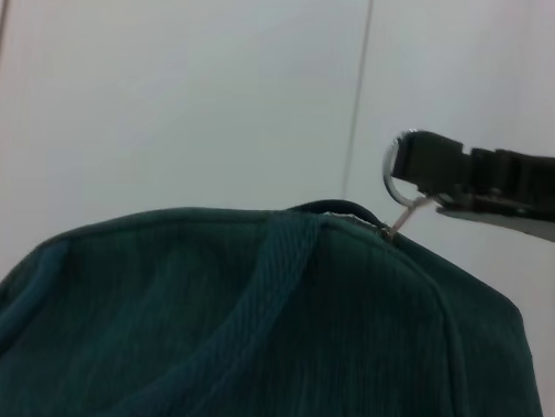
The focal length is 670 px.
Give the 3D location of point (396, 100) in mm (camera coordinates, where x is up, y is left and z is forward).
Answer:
(121, -132, 754)

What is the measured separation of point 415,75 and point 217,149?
31.9 cm

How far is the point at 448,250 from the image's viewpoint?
0.871 metres

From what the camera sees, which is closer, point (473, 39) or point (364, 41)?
point (364, 41)

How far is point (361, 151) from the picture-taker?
71.5cm

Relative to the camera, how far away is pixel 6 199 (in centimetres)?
43.4

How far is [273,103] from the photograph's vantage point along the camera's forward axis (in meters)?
0.610

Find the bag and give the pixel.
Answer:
(235,344)

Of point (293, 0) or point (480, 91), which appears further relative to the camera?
point (480, 91)

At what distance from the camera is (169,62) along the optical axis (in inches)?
20.55

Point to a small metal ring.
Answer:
[397, 182]

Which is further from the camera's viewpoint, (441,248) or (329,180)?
(441,248)

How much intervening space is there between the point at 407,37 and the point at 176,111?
0.342 meters

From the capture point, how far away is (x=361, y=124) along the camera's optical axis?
0.711 metres

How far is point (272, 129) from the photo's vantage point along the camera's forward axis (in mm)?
612

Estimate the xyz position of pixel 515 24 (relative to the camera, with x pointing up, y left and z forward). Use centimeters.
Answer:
(25.6, -33.1, 95.3)

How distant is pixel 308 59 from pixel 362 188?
15.8 cm

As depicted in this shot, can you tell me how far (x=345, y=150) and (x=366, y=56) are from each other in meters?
0.103

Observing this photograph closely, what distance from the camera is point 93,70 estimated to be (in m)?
0.474
